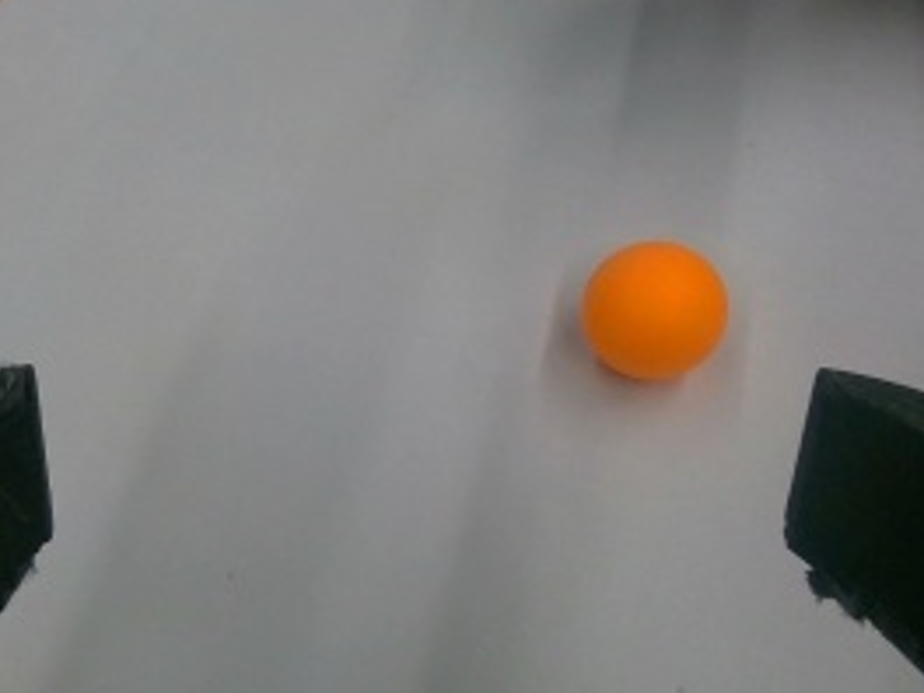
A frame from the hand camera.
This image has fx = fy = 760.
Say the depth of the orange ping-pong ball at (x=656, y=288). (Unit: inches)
Approximately 8.3 inches
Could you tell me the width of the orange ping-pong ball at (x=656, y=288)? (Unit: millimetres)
Approximately 38 millimetres
